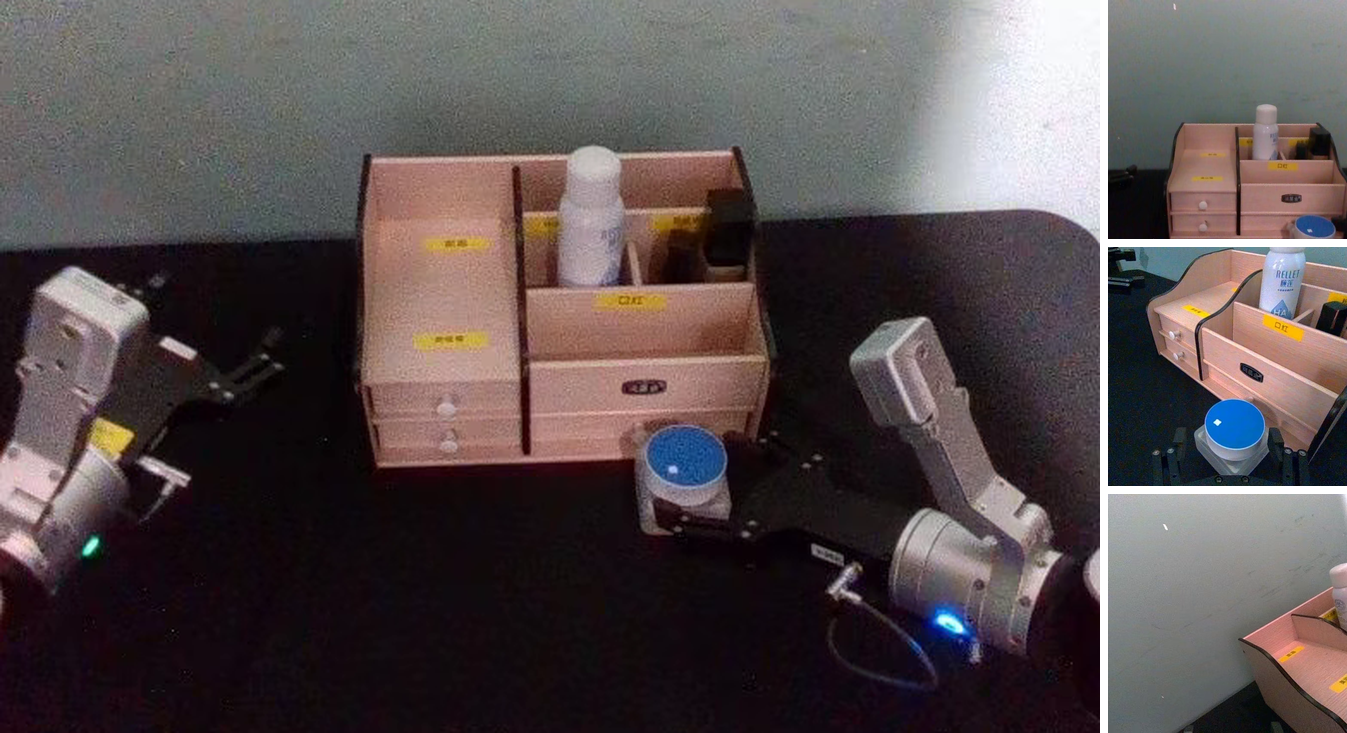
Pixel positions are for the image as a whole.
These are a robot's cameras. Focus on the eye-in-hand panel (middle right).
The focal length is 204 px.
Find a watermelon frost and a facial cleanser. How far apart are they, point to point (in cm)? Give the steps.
Watermelon frost: pixel (1235, 424), depth ≈ 18.1 cm
Facial cleanser: pixel (1283, 281), depth ≈ 21.3 cm
Gap across the image ≈ 15.1 cm
Depth gap = 21.3 - 18.1 = 3.2 cm
Total distance = √(gap across the image² + depth gap²) = √(15.1² + 3.2²) = 15.4 cm
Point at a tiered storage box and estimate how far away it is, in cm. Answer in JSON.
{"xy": [1276, 370], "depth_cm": 18.6}
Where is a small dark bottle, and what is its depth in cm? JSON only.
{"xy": [1333, 317], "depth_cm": 20.3}
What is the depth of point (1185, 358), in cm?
32.0
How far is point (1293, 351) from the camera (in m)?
0.23
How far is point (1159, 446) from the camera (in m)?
0.23
